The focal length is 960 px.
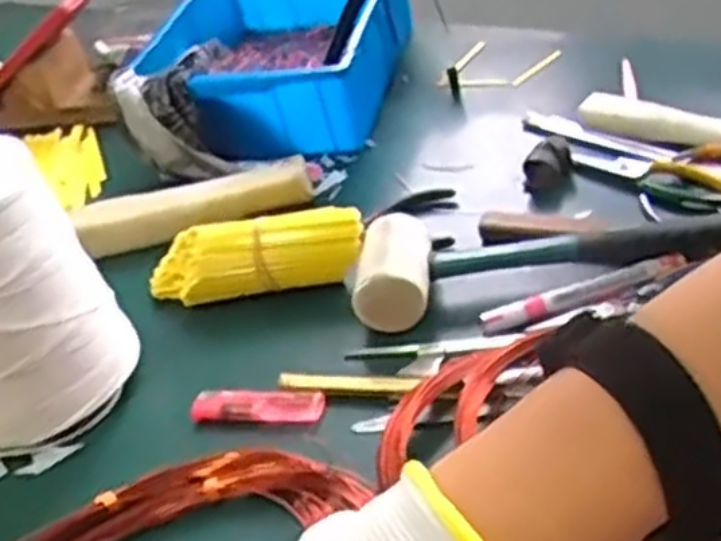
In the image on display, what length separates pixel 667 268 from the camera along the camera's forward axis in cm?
61.9

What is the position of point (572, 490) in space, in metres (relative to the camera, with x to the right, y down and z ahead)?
(0.052, 0.055, 0.235)

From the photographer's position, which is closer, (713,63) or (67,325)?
(67,325)

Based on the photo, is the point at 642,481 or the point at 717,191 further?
the point at 717,191

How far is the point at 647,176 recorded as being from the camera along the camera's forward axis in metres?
0.719

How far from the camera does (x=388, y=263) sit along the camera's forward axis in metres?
0.624

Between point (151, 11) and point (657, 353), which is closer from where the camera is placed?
point (657, 353)

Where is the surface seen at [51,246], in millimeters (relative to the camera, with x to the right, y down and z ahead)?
(-174, -14, 600)

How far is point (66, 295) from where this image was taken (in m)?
0.609

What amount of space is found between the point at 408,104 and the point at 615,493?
2.347 feet

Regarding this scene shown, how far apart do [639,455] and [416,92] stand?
0.735 meters

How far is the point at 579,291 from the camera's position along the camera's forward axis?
2.017ft

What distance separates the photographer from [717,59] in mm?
961

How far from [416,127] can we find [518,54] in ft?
0.682

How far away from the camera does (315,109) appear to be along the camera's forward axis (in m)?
0.829

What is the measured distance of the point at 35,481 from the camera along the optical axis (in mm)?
614

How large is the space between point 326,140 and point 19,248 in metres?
0.324

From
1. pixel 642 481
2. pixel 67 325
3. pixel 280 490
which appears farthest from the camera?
pixel 67 325

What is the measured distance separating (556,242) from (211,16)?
0.524 metres

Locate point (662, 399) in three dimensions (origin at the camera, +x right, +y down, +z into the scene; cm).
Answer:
(7.9, 3.4, 24.6)

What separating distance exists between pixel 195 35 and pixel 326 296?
0.405 meters

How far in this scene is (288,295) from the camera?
2.292 ft

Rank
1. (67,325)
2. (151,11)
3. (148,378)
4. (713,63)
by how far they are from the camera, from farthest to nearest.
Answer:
(151,11) → (713,63) → (148,378) → (67,325)
